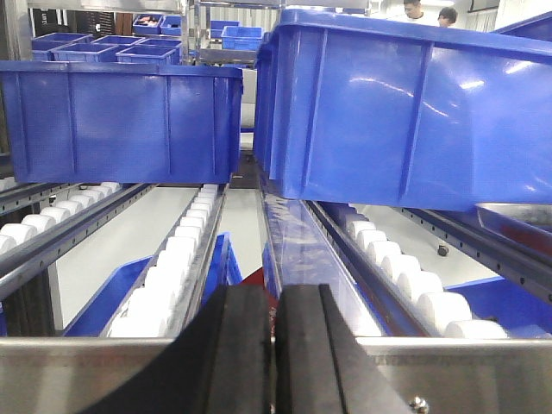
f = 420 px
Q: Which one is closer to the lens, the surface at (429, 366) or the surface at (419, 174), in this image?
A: the surface at (429, 366)
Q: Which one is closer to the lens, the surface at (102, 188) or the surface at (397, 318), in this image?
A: the surface at (397, 318)
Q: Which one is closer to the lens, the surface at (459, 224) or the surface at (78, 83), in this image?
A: the surface at (459, 224)
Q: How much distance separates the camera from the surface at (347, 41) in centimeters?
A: 38.4 centimeters
